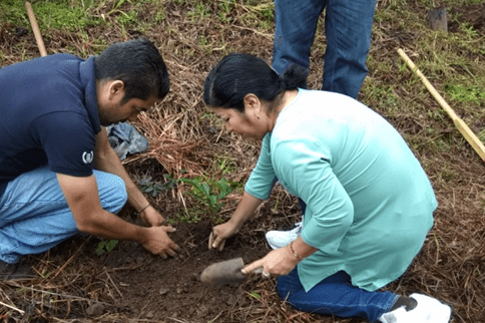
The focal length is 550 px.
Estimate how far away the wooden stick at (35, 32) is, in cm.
401.2
